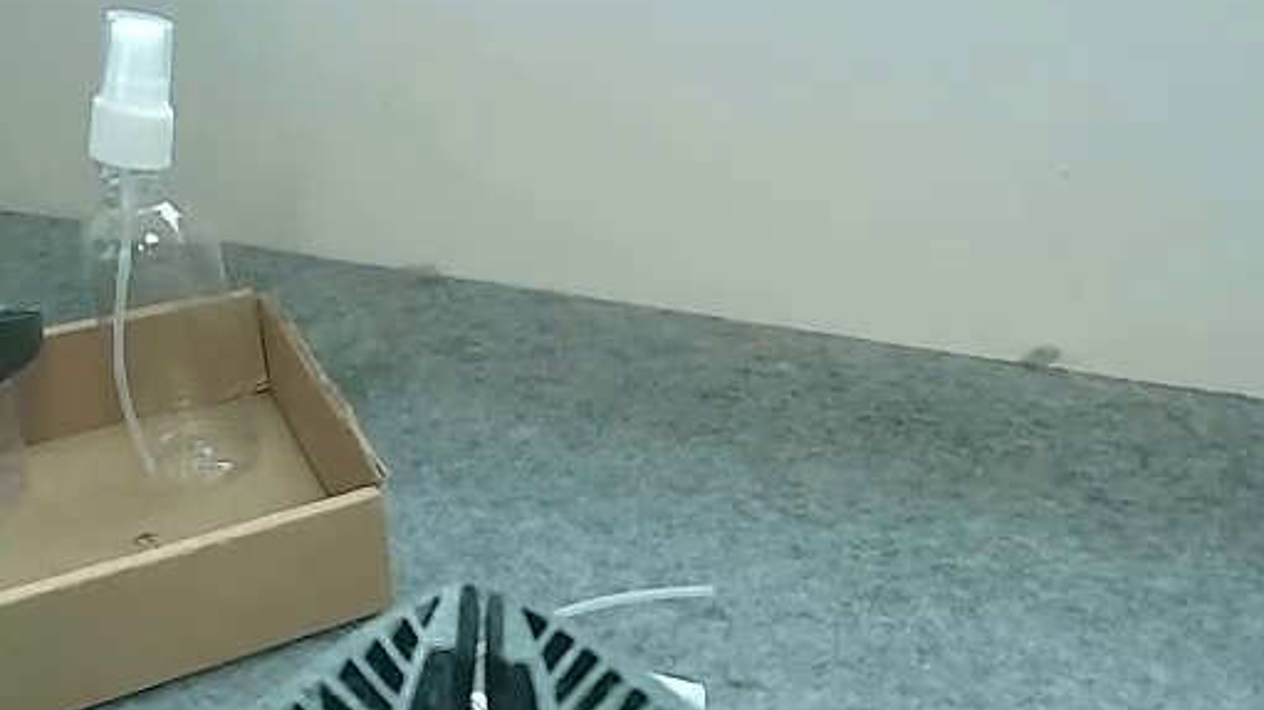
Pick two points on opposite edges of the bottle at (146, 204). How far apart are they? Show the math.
Real size ≈ 14.5 cm
Edges: (106, 32), (211, 480)
Size in the image = sqrt((211 - 106)^2 + (480 - 32)^2) = 460 px
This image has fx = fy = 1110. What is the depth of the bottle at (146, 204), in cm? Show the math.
Depth = focal length * real size / size in the image = 1110 * 14.5 / 460 = 35.0 cm
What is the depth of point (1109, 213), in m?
0.406
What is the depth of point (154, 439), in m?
0.377
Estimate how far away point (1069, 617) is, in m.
0.312
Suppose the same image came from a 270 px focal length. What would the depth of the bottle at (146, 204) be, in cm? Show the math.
Depth = focal length * real size / size in the image = 270 * 14.5 / 460 = 8.5 cm
